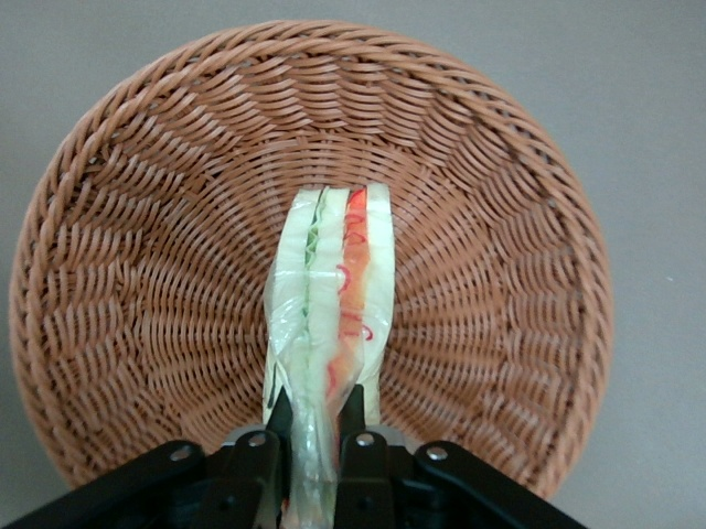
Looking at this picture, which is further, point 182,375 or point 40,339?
point 182,375

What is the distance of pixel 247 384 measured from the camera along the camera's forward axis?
0.256 m

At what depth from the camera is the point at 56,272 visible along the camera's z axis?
214 millimetres

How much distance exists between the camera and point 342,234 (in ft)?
0.593

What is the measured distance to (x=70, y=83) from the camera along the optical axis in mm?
246

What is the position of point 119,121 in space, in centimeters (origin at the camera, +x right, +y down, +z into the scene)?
(-10.9, -6.9, 19.6)

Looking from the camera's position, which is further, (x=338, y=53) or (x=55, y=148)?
(x=55, y=148)

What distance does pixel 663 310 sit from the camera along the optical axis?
0.258 metres

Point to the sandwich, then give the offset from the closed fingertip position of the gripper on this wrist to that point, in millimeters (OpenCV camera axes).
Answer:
(331,310), offset (3, -37, -3)

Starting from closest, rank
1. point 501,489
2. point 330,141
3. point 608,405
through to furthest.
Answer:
point 501,489 < point 330,141 < point 608,405

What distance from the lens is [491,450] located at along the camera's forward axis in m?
0.239

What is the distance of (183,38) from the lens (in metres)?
0.241

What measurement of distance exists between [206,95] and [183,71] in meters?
0.016

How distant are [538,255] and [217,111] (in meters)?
0.179

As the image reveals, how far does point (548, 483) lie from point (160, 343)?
8.87 inches

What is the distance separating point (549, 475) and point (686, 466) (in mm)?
133

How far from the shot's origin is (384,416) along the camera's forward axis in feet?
0.843

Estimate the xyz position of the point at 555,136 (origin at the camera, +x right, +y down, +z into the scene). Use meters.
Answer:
(0.115, -0.077, 0.245)
